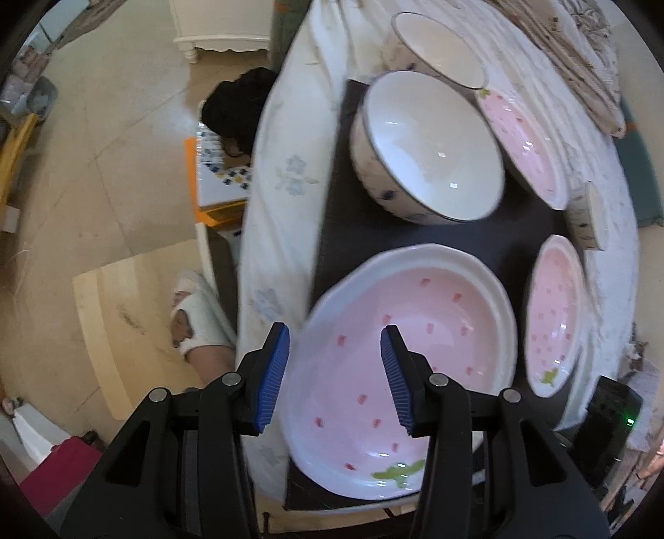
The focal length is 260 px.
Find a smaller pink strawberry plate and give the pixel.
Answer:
(556, 315)

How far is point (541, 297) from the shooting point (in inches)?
9.28

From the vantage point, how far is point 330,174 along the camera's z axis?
0.180 m

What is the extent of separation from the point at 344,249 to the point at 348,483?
173 mm

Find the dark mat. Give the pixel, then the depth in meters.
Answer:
(336,207), 0.177 meters

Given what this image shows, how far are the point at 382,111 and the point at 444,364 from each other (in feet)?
0.630

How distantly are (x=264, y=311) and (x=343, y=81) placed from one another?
0.668 ft

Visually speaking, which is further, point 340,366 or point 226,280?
point 226,280

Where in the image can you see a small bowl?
[589,216]

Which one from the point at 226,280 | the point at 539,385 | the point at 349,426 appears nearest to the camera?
the point at 349,426

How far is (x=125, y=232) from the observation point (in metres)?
0.520

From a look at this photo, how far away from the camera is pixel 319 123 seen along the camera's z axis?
0.598 ft

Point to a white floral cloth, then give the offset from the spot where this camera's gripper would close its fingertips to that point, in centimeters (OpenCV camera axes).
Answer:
(282, 174), offset (-3.7, -10.3, 4.8)

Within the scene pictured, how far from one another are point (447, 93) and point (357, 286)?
15.8 centimetres

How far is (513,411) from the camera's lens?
5.3 cm

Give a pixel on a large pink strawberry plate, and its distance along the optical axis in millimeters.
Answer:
(352,377), 164 millimeters

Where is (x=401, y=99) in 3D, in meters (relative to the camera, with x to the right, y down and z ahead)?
(0.046, -0.114, 0.143)

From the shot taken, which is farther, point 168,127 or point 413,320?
point 168,127

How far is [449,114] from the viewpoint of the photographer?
0.514 ft

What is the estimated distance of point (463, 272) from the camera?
0.169 metres

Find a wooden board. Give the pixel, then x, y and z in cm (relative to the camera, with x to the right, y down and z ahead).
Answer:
(125,315), at (-43.9, 10.4, 39.8)

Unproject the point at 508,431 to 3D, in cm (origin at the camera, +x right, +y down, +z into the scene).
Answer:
(4.8, 4.5, 4.7)

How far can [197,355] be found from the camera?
1.102 ft
